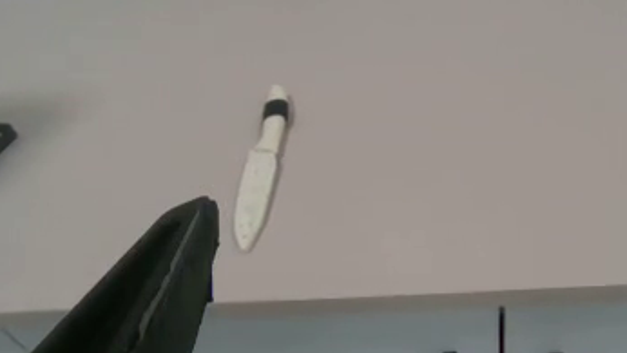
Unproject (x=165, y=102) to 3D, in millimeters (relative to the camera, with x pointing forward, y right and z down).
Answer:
(653, -150, -75)

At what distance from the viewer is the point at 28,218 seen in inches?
21.68

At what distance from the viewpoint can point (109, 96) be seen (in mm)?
685

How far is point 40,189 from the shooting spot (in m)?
0.580

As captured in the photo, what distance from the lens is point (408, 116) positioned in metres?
0.550

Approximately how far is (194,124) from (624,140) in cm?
39.8

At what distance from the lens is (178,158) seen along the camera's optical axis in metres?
0.573

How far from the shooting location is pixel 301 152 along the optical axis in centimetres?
54.3

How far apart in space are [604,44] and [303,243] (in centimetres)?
36.6

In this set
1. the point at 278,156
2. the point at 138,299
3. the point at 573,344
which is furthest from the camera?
the point at 278,156

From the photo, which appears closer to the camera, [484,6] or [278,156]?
[278,156]

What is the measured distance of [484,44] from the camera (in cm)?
61.8

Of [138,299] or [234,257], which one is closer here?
[138,299]

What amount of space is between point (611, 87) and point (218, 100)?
15.11 inches

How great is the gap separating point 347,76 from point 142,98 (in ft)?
0.718

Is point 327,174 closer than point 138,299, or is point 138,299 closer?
point 138,299

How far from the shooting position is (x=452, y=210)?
1.472 ft

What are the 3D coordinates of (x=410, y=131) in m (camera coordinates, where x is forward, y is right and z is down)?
(0.533, 0.087, -0.040)

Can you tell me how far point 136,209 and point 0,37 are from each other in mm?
461

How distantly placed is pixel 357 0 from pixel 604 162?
0.399 m

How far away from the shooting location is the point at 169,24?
0.797 meters

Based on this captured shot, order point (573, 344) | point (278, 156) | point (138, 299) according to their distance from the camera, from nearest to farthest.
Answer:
1. point (138, 299)
2. point (573, 344)
3. point (278, 156)

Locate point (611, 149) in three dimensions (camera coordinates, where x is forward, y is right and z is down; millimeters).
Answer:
(460, 242, -23)
